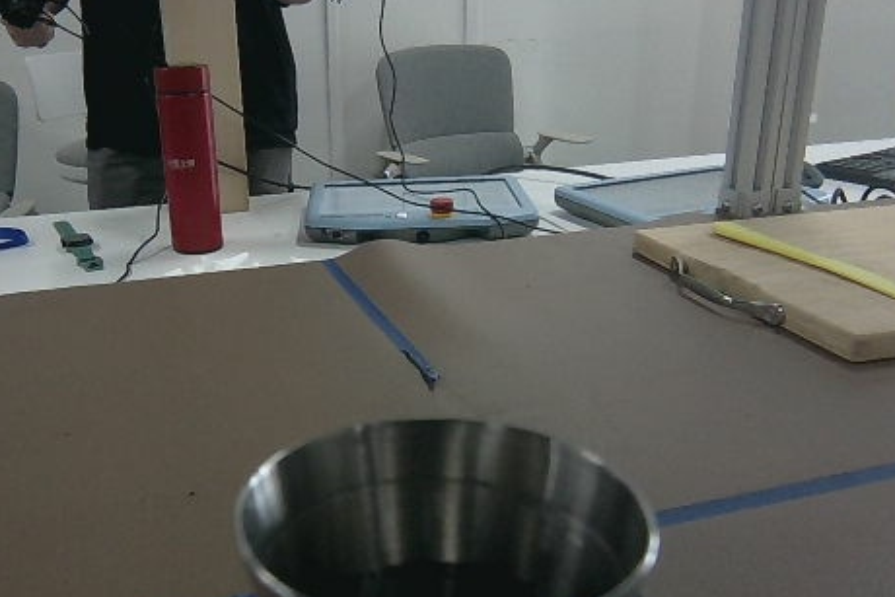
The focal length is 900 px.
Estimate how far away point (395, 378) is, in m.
0.514
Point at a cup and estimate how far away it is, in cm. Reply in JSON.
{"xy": [450, 570], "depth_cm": 20.5}
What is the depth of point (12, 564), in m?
0.360
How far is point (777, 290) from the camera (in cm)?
57.5
